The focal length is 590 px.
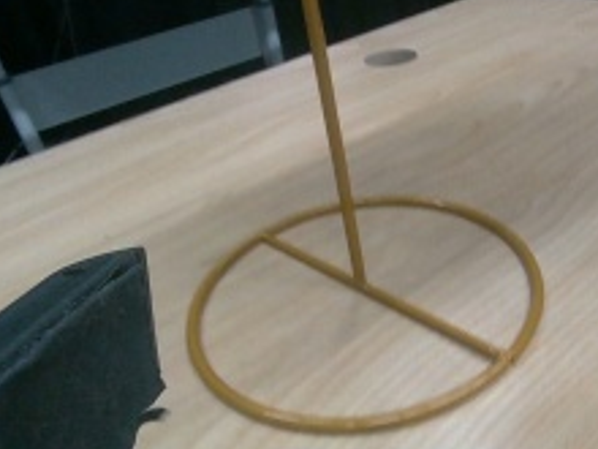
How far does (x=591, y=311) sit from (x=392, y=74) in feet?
1.081

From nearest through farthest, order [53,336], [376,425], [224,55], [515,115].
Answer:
[53,336]
[376,425]
[515,115]
[224,55]

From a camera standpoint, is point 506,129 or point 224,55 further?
point 224,55

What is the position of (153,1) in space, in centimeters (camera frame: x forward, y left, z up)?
(189.6, 43.0, 67.3)

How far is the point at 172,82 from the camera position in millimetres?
1807

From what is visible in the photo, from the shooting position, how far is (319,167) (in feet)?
1.279

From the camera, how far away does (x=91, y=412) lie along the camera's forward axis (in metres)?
0.077

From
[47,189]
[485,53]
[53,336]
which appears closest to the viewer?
[53,336]

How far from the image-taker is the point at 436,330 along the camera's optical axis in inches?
9.37

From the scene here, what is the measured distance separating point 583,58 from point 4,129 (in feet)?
5.411

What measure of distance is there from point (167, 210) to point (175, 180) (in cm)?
3.9

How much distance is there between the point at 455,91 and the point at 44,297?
0.424 metres

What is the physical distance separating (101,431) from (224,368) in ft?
0.559

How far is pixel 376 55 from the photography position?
56.8 cm

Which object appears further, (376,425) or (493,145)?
(493,145)

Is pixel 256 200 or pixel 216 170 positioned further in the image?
pixel 216 170

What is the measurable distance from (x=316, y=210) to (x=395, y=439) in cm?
16.1

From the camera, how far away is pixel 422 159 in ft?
1.216

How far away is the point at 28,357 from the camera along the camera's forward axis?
6.7cm

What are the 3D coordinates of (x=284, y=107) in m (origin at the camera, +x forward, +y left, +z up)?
(0.494, 0.010, 0.095)

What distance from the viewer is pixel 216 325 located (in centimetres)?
27.2

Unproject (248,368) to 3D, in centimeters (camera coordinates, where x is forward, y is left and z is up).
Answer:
(24.3, 2.0, -5.9)

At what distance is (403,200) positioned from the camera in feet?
1.074
